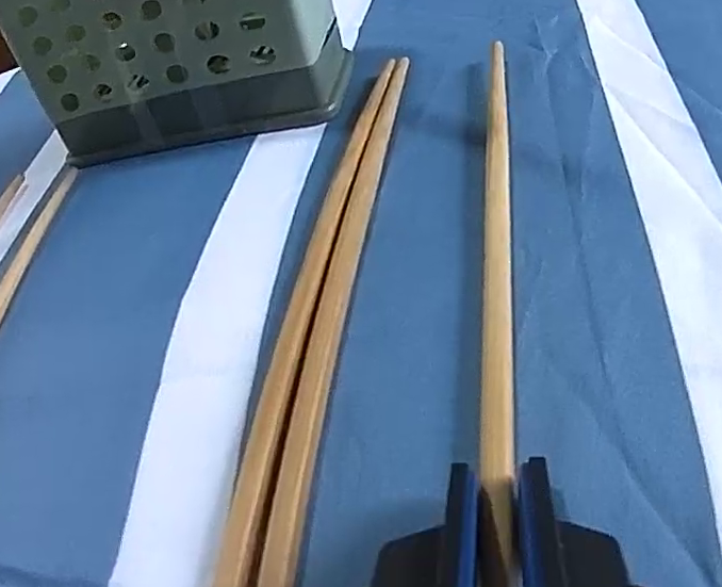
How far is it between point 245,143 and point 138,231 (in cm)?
5.4

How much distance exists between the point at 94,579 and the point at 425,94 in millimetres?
195

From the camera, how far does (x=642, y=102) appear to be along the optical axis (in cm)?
20.8

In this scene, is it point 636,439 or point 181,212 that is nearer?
point 636,439

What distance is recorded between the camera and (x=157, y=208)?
22.8 cm

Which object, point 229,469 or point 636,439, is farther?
point 229,469

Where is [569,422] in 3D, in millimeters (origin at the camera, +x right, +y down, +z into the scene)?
(44, 28, 133)

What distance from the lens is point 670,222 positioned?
16.6 cm

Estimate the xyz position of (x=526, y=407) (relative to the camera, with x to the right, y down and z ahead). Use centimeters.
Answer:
(3.6, 2.5, 13.8)

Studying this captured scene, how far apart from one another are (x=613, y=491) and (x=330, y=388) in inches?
2.75

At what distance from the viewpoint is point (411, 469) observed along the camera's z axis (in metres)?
0.135

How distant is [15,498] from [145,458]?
4.5 cm

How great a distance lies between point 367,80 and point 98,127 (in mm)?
114

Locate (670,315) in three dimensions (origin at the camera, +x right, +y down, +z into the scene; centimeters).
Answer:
(7.4, 0.5, 14.5)

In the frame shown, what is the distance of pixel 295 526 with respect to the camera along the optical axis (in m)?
0.129

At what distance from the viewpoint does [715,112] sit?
0.197m

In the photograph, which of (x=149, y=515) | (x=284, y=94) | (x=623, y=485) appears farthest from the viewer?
(x=284, y=94)

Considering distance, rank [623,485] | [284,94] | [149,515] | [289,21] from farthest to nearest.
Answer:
[284,94]
[289,21]
[149,515]
[623,485]

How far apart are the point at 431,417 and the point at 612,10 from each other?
221mm

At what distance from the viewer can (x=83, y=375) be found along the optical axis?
18.0 cm

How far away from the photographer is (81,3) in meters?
0.210

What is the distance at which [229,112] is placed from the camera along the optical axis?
0.243 m
